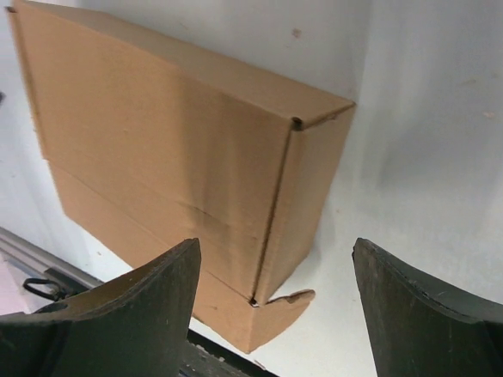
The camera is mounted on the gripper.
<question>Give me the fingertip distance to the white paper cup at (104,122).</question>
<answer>I can't spot any white paper cup.</answer>
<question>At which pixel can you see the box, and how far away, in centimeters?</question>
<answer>(164,155), 17.0 centimeters</answer>
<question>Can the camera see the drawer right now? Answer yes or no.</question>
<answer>no</answer>
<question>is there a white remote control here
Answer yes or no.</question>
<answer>no</answer>
